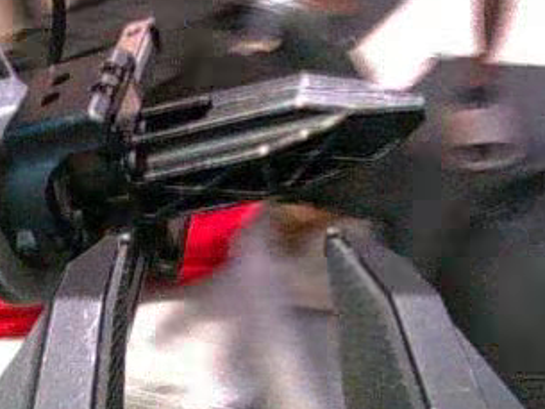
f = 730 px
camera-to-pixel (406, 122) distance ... 182 millimeters
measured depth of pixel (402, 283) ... 92 millimeters
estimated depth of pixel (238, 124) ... 181 millimeters
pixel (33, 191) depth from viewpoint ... 172 millimeters
